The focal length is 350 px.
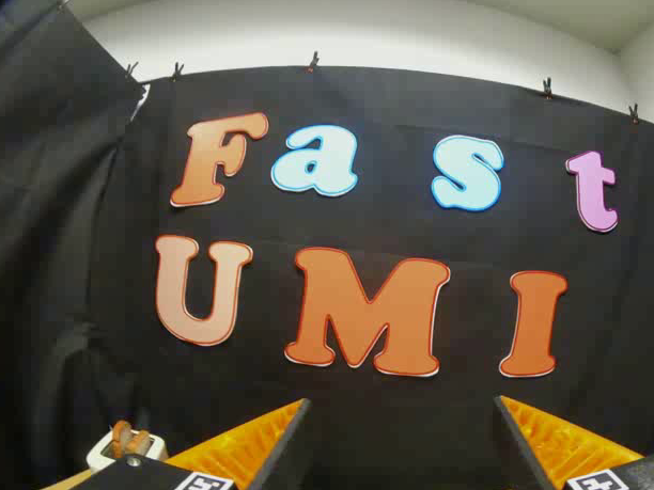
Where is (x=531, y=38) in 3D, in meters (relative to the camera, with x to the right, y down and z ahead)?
(0.901, -1.186, 1.201)

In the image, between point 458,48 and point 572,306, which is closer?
point 572,306

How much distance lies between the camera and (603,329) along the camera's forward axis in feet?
1.903

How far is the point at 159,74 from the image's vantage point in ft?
4.285

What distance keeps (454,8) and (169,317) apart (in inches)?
73.57

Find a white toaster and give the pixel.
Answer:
(125, 443)

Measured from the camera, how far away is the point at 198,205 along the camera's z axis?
803 millimetres

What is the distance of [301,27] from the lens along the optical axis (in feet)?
4.228

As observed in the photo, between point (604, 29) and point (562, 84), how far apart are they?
0.700 meters

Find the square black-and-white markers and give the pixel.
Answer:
[204,488]

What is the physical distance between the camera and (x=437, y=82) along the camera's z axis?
765mm

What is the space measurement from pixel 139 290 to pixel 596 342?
1102mm

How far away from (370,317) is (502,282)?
11.21 inches

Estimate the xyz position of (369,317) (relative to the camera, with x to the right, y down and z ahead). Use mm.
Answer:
(80, 165, 676)

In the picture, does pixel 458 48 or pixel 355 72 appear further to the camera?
pixel 458 48

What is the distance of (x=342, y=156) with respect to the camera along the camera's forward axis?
0.754 m

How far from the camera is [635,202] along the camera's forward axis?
2.037 ft

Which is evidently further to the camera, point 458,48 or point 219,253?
point 458,48

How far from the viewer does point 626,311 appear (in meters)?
0.575
